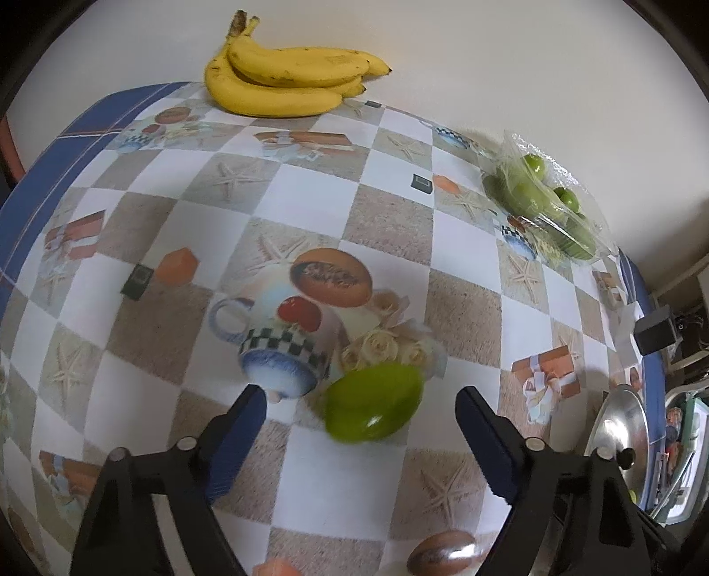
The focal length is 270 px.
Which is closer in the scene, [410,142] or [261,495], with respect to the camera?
[261,495]

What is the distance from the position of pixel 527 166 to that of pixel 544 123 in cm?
13.7

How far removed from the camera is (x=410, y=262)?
18.6 cm

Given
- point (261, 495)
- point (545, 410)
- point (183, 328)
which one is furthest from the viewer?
point (545, 410)

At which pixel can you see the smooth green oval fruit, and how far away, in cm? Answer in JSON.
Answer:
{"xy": [373, 410], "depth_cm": 11.4}

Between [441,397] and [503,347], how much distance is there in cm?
6.6

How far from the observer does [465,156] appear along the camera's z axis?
0.904ft

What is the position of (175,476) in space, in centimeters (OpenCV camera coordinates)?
(-4.9, 4.3, 5.0)

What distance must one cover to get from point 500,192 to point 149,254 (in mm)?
340

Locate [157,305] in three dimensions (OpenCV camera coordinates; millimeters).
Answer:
(-123, -4, 133)

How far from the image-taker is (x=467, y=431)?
0.096 metres

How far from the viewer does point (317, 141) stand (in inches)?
8.58

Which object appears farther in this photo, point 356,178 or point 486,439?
point 356,178

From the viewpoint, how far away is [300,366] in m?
0.144

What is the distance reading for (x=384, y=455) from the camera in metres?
0.136

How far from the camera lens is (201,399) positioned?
0.123 metres

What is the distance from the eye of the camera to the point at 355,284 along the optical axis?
6.69 inches

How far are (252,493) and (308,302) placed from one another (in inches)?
4.47
